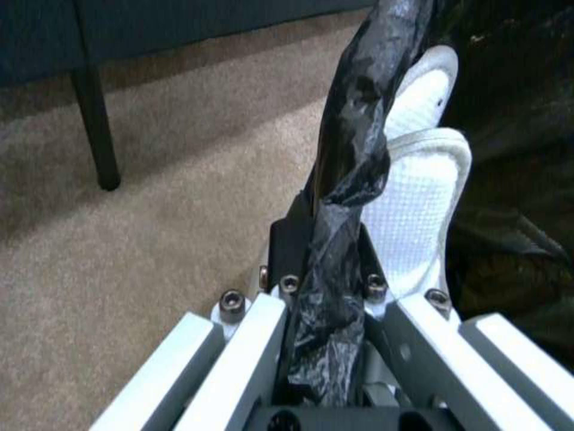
Prompt: How far apart are point (77, 324) and point (275, 193) in real space, point to point?
[A] 31.0 cm
[B] 50.1 cm
[C] 19.2 cm
Response: A

Prompt: depth from camera for point (114, 221)
[A] 39.5 cm
[B] 24.0 cm
Response: A

Prompt: I want to know how far point (77, 324) is from the camera.
[A] 17.0 cm
[B] 33.8 cm
Response: B

Prompt: What's the depth of point (209, 197) in this frame?
[A] 30.1 cm
[B] 108.4 cm
[C] 70.7 cm
[D] 46.1 cm
Response: D

Prompt: Determine the additional camera distance of point (275, 193) over point (81, 401).
[A] 19.6 cm
[B] 10.5 cm
Response: A

